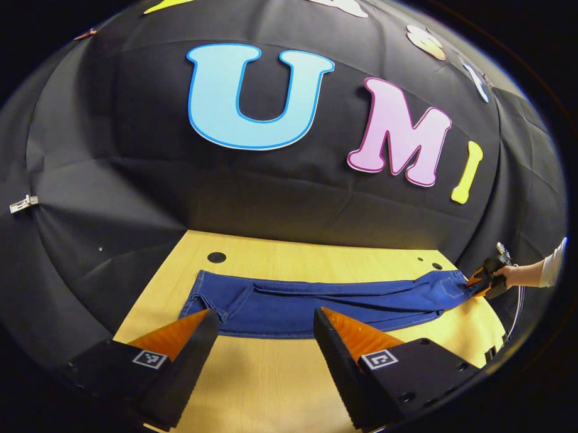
lens-to-surface at (182, 246) distance:
52 cm
viewer distance to the surface at (416, 198):
54 cm
camera-nearest of the surface at (392, 226) and the surface at (316, 300):
The surface at (316, 300)
the surface at (229, 201) distance from viewpoint:
52 cm
viewer distance to the surface at (261, 276):
48 cm
distance the surface at (392, 226) to the surface at (316, 300):
38 cm
